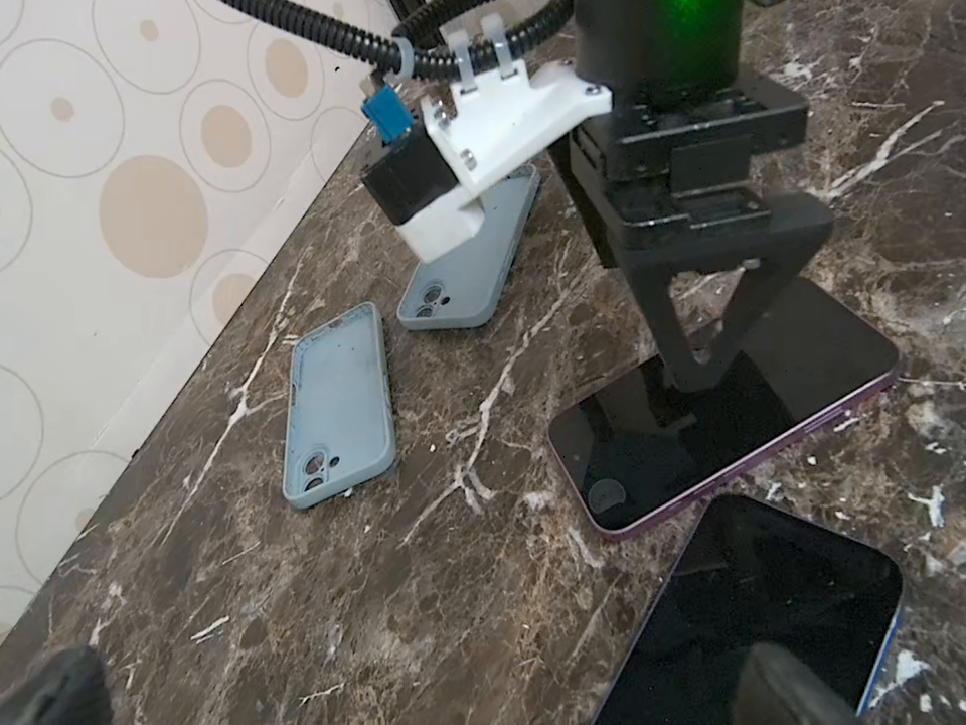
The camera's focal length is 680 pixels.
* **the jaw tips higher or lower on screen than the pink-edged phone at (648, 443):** lower
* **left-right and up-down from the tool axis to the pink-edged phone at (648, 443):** right 10.8 centimetres, down 11.0 centimetres
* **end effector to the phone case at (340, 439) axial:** 28.5 centimetres
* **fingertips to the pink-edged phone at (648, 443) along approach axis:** 18.8 centimetres
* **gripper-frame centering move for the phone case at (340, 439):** left 4.7 centimetres, down 18.2 centimetres
